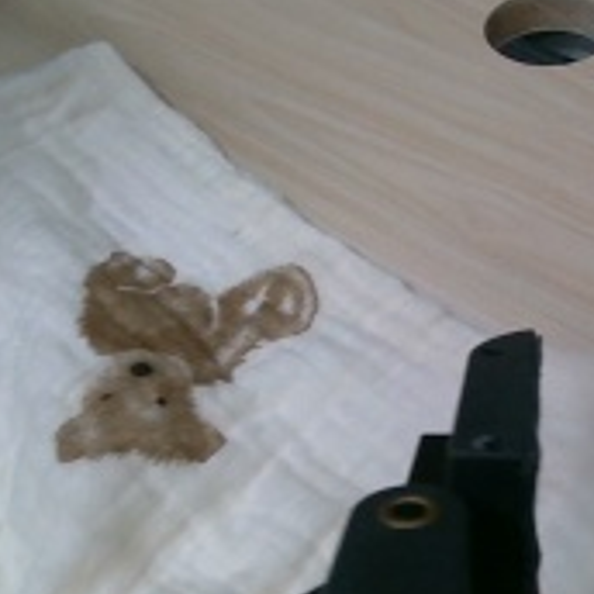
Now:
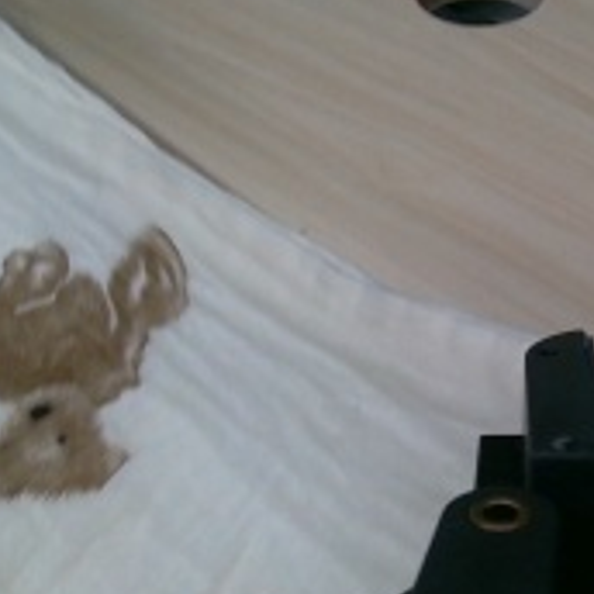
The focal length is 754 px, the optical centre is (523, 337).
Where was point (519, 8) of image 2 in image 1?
[588, 40]
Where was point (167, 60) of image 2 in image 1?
[249, 116]
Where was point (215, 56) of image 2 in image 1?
[296, 110]
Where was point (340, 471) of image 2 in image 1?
hidden
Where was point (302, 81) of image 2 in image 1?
[383, 131]
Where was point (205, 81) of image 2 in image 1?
[288, 136]
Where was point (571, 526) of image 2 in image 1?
on the gripper
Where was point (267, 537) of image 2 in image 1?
hidden
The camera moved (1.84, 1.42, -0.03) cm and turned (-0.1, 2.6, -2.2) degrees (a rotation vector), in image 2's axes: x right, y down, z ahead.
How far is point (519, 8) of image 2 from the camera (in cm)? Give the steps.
Same point in image 1: (588, 40)
Lens distortion: small
Corrected for the turn = (588, 40) rotated by (0.1, -2.6, 2.2) degrees = (565, 41)
Shift in x = 565 - 519 = 46 px
Pixels from centre = 565 - 523 = 42 px
Depth = (focal length · move right - pixels from centre · move ahead) / shift = (754 · 1.84 - 42 · (-0.03)) / 46 = (1387.36 - (-1.26)) / 46 = 1388.62 / 46 = 30.2 cm
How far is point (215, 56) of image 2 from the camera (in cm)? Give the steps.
Same point in image 1: (296, 110)
Lens distortion: small
Corrected for the turn = (296, 110) rotated by (0.1, -2.6, 2.2) degrees = (267, 96)
Shift in x = 267 - 215 = 52 px
Pixels from centre = 267 - 523 = -256 px
Depth = (focal length · move right - pixels from centre · move ahead) / shift = (754 · 1.84 - (-256) · (-0.03)) / 52 = (1387.36 - 7.68) / 52 = 1379.68 / 52 = 26.5 cm
